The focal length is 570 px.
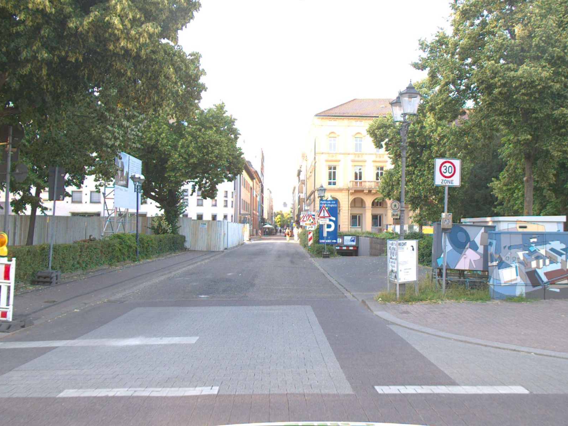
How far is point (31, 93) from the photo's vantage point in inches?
480

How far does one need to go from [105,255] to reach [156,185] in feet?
57.7

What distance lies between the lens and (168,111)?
43.4 feet

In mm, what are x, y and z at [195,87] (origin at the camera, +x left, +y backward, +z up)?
(2385, -15485, 3232)

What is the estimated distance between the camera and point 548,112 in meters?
22.0

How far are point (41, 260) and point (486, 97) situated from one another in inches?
699

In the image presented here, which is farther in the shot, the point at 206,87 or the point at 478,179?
the point at 478,179

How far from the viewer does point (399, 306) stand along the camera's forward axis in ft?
38.2

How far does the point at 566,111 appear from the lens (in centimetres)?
2150

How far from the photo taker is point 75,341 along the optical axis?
333 inches

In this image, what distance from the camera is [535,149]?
25.5m

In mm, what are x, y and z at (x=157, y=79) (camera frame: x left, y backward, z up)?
(2784, -12678, 2804)

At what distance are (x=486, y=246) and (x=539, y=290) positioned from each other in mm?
1521

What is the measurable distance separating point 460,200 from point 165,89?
39.8 meters

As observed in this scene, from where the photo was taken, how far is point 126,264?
79.6ft

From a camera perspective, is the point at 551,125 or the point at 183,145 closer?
the point at 551,125

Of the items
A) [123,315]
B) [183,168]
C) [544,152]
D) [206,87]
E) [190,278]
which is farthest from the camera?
[183,168]

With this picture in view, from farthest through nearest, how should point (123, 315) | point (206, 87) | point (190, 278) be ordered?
point (190, 278) > point (206, 87) > point (123, 315)

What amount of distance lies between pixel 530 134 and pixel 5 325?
20435mm

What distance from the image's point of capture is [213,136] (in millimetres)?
34549

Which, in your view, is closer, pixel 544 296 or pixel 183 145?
pixel 544 296

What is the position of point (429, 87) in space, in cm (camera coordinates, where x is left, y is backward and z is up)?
(-760, -2966, 623)

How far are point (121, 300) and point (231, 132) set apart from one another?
1030 inches
